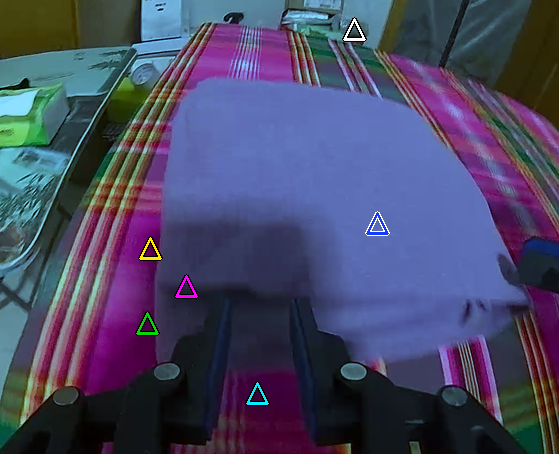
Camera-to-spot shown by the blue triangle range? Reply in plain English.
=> Around 172 mm.
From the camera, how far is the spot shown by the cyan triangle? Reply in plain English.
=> Around 135 mm.
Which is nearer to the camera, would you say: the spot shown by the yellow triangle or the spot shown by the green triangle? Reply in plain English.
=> The spot shown by the green triangle is nearer.
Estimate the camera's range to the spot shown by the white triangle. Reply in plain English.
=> The camera is 947 mm from the spot shown by the white triangle.
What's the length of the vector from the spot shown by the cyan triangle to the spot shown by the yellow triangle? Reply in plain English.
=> Around 94 mm.
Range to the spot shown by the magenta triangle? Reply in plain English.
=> Roughly 136 mm from the viewpoint.
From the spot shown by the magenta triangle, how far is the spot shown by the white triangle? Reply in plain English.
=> 1090 mm
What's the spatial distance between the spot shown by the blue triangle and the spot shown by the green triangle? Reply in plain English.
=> About 125 mm.
